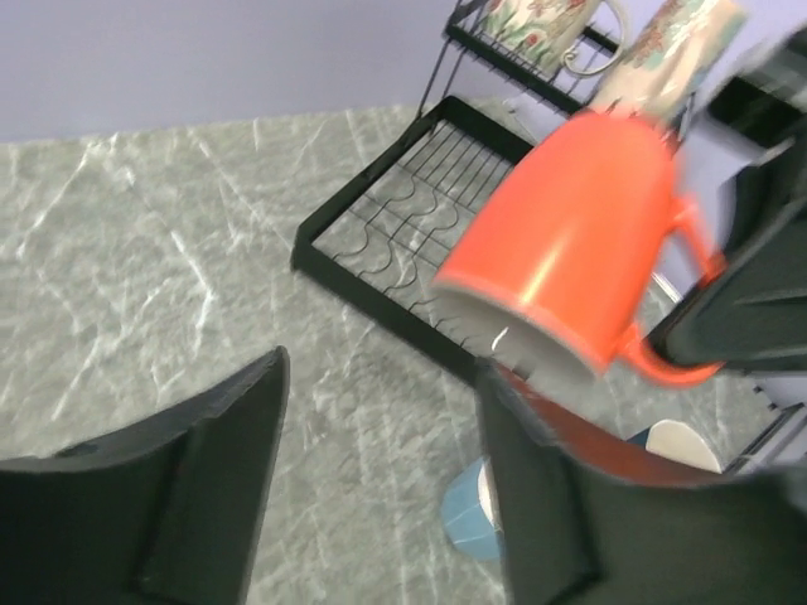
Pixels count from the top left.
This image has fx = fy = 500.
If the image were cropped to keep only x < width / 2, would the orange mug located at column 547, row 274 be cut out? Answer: yes
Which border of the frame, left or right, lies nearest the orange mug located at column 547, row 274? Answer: right
